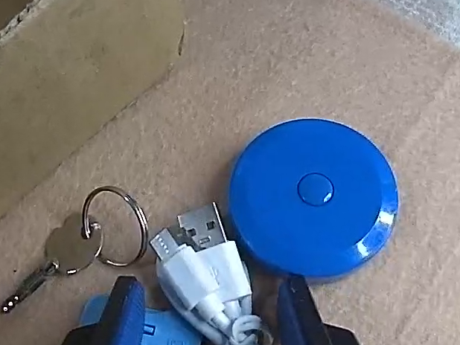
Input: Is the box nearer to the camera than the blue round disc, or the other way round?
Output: The blue round disc
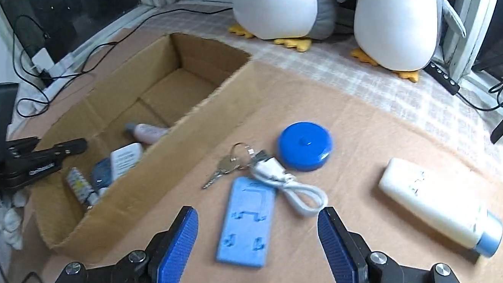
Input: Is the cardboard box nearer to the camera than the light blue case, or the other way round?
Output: The light blue case
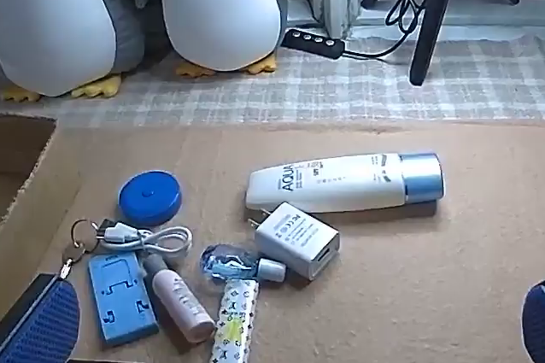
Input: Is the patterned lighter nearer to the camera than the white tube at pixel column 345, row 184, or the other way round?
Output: The patterned lighter
